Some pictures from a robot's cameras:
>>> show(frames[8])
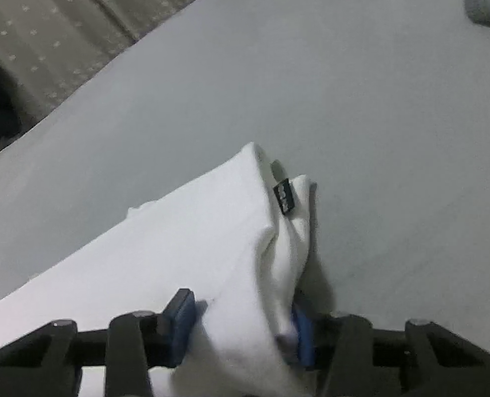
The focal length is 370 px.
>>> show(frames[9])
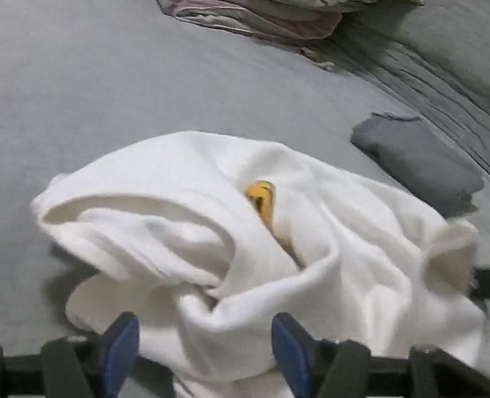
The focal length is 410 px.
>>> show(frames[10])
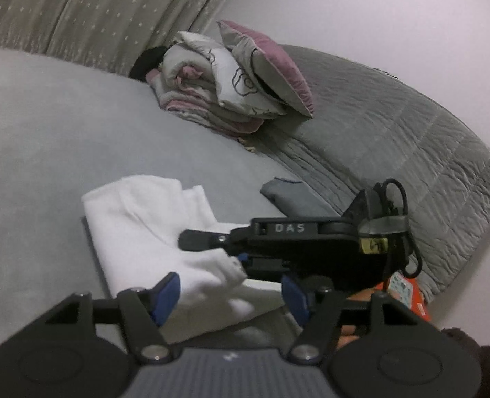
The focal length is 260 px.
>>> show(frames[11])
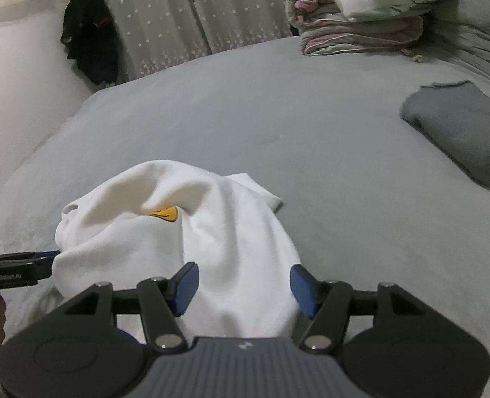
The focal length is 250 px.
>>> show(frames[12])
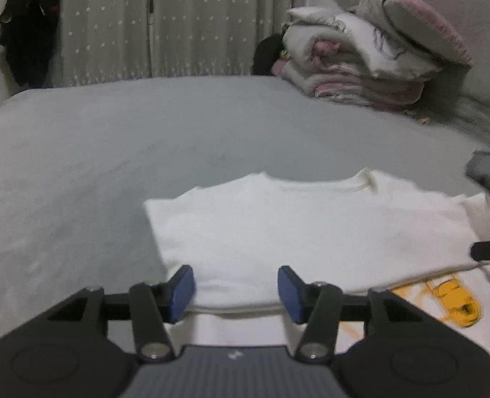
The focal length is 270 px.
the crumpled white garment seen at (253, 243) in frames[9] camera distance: 0.17 m
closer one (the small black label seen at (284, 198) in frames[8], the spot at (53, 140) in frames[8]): the small black label seen at (284, 198) in frames[8]
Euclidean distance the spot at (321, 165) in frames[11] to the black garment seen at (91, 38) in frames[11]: 2.53 m
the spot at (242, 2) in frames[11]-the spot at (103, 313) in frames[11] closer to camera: the spot at (103, 313) in frames[11]
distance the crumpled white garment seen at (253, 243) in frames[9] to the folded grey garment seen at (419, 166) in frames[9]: 0.44 m
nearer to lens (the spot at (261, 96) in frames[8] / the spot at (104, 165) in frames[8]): the spot at (261, 96) in frames[8]
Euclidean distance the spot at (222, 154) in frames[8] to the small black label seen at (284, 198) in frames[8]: 0.12 m
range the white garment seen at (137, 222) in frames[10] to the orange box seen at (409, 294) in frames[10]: 0.63 m
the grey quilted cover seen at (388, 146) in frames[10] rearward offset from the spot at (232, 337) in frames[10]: 0.62 m
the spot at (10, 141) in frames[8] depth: 2.08 m
